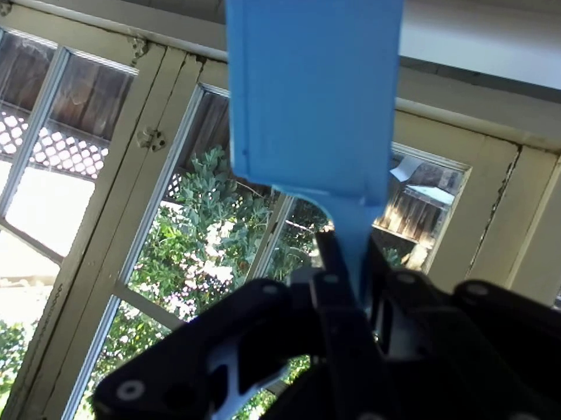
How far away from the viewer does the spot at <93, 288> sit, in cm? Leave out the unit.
82.0

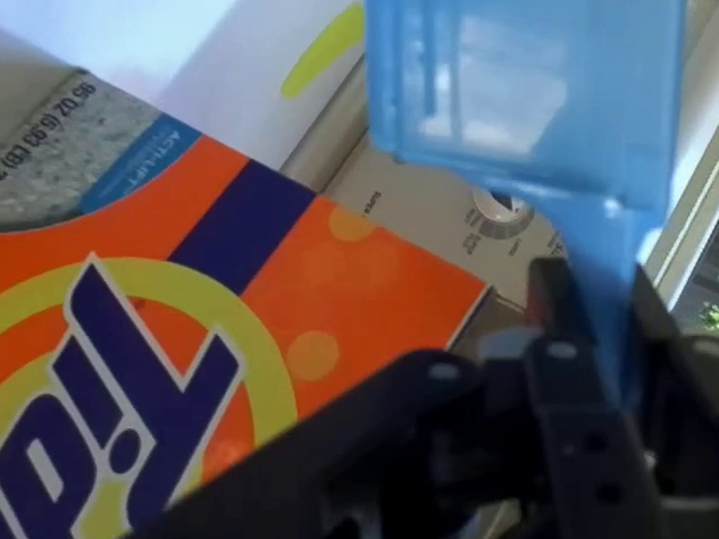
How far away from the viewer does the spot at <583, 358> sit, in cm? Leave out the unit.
12.4

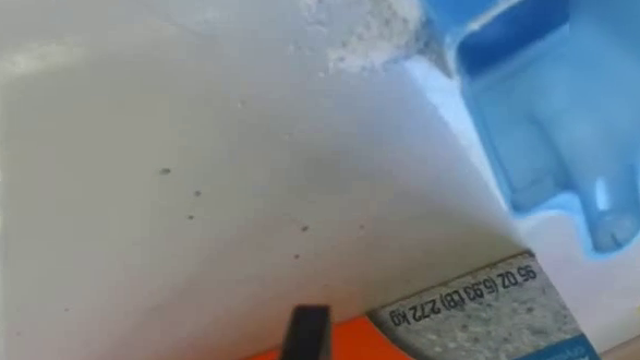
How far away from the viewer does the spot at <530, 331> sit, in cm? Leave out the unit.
30.7

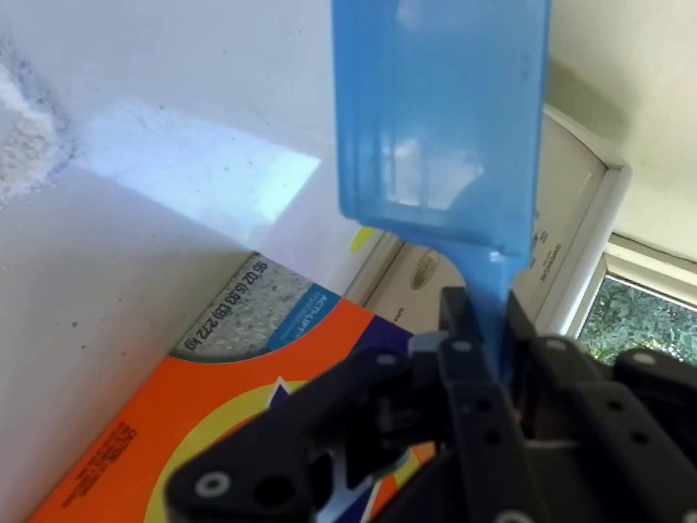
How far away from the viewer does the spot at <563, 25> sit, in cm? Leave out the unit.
58.4

